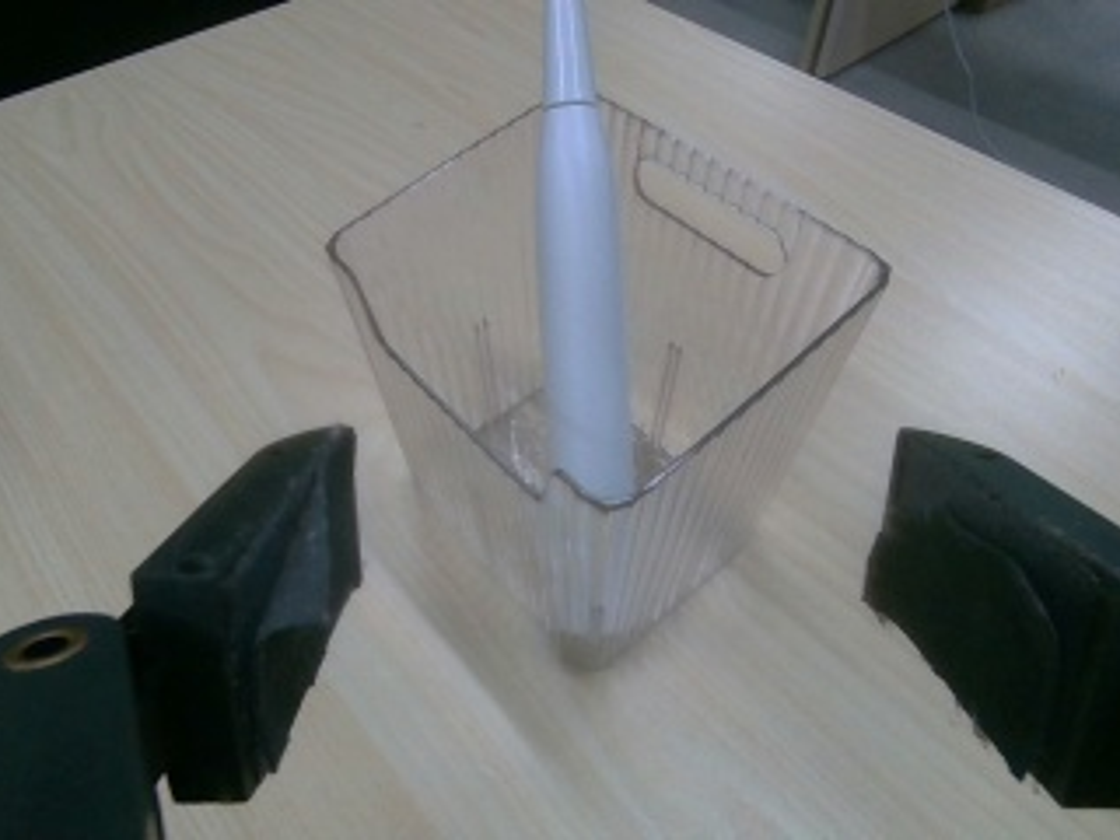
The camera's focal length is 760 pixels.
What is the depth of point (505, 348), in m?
0.272
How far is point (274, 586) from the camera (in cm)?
7.4
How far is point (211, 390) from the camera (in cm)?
30.3
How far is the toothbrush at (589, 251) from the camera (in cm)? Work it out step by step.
Real size ≈ 2.1 cm
Opposite edges: (542, 255), (619, 249)
Apparent size = √((619 − 542)² + (255 − 249)²) = 77 px
Distance = focal length × real size / apparent size = 760 × 2.1 / 77 = 20.7 cm
